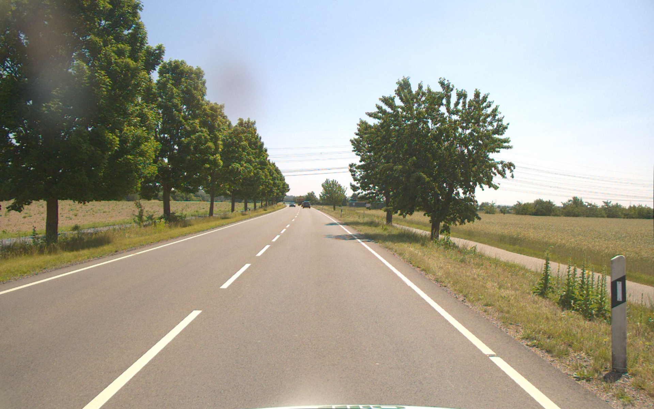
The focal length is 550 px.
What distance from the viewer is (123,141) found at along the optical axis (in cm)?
1862

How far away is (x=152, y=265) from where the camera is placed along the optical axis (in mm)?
13036

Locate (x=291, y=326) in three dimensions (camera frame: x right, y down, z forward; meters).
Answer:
(-0.50, 1.48, 6.80)

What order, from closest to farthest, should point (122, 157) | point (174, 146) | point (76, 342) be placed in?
point (76, 342) < point (122, 157) < point (174, 146)

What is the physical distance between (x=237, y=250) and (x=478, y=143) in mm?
13064

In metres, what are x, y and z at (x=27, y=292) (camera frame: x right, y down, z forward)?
(-5.04, 1.44, 9.07)

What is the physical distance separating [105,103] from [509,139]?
1788cm

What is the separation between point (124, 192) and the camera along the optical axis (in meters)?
21.1

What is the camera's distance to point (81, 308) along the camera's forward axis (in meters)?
7.76

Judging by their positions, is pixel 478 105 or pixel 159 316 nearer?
pixel 159 316

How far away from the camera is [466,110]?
2566 cm

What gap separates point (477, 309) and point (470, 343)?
2308mm

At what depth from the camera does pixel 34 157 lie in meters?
17.0

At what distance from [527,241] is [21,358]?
30.5 m

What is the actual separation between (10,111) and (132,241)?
19.5 feet

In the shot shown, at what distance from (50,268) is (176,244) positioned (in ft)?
22.5

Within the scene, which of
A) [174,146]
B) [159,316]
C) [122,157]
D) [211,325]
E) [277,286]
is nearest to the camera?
[211,325]

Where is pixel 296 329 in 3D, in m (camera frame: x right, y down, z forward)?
(-0.44, 1.49, 6.72)

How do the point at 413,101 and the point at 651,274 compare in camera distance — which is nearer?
the point at 651,274

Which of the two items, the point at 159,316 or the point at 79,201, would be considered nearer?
the point at 159,316

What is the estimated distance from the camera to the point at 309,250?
17.6 meters

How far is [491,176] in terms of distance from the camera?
28746mm

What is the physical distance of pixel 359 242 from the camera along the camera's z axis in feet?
69.8
